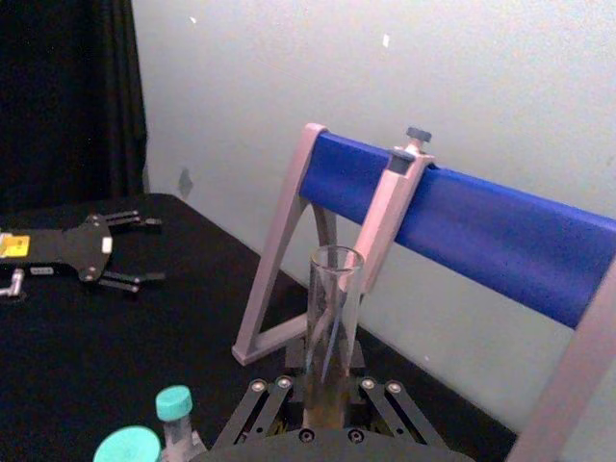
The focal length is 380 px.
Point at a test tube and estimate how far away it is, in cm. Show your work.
Location: (174, 401)
Endpoints: (163, 423), (191, 423)
Size in the image = 191 - 163 = 28 px
True size ≈ 1.8 cm
Depth = focal length × true size / size in the image = 380 × 1.8 / 28 = 24.4 cm
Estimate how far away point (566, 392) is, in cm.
22.3
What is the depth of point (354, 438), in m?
0.099
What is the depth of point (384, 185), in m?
0.282
